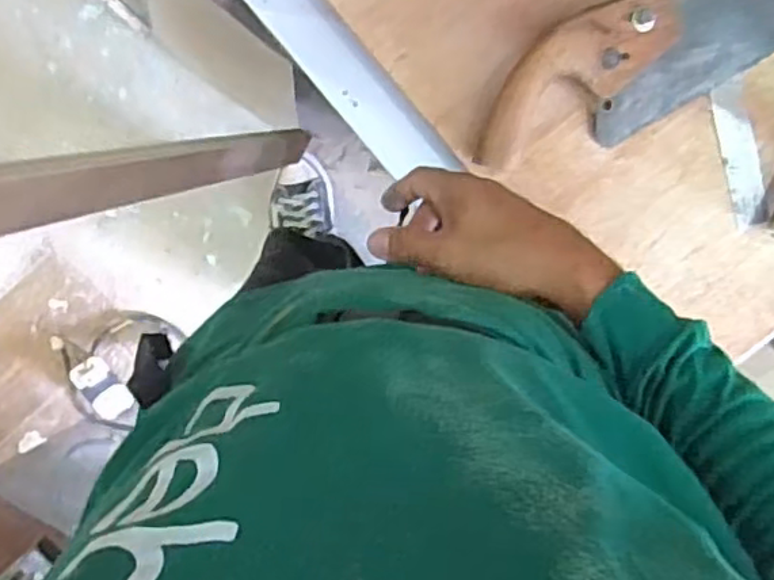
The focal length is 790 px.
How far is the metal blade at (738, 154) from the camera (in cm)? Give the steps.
Opposite edges: (724, 84), (755, 227)
True span ~ 11.8 cm
Span in pixels = sqrt((755 - 724)**2 + (227 - 84)**2) = 146 px
Distance from the camera = focal length * true span / span in pixels = 790 * 11.8 / 146 = 63.8 cm
